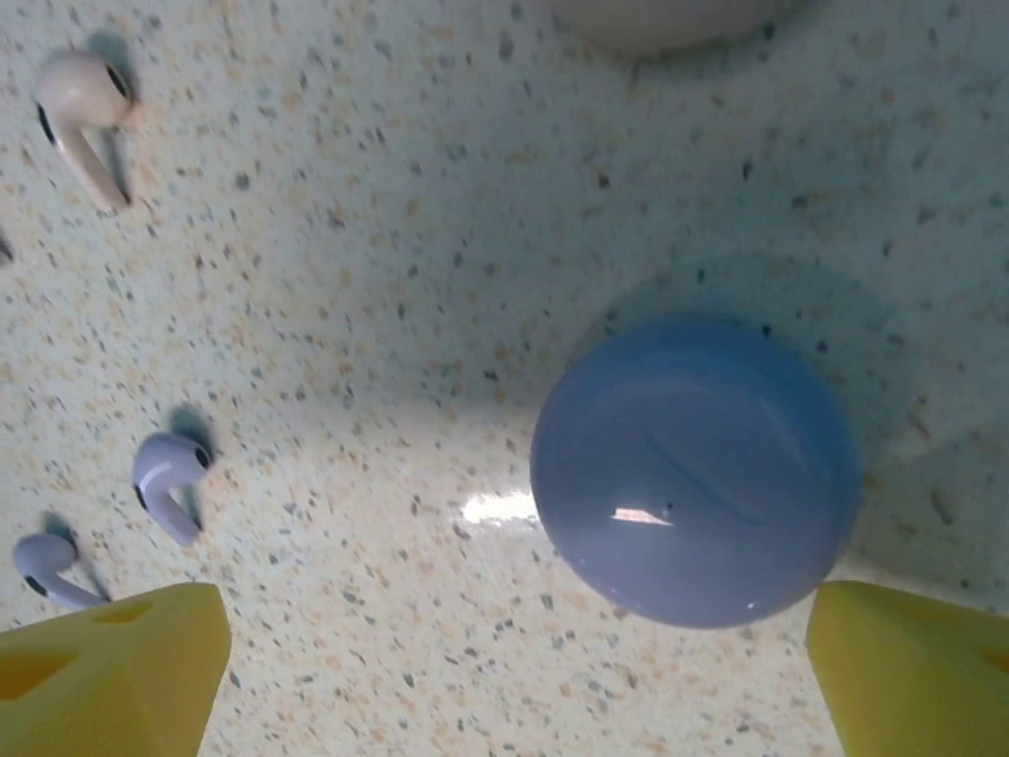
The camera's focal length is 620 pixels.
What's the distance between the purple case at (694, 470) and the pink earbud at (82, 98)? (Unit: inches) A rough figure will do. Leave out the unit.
6
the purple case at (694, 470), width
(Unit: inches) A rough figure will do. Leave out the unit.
2
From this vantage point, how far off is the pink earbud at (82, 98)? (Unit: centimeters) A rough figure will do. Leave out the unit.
13
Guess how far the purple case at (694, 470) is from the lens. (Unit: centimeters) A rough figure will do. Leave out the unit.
9
